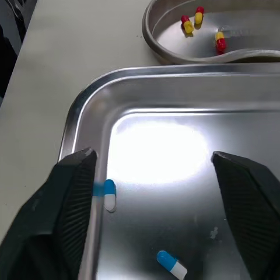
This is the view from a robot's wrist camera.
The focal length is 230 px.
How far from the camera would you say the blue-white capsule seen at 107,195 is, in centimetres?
Seen from the camera, the blue-white capsule seen at 107,195 lies at a depth of 16 centimetres.
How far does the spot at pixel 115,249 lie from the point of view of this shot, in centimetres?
The spot at pixel 115,249 is at a depth of 14 centimetres.
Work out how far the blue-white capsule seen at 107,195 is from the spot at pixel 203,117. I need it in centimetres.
From the blue-white capsule seen at 107,195 to the spot at pixel 203,117 it is 10 centimetres.
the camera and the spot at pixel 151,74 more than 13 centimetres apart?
Yep
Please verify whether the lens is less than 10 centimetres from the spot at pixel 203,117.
Nope
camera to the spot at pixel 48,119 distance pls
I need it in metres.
The spot at pixel 48,119 sits 0.20 metres from the camera.
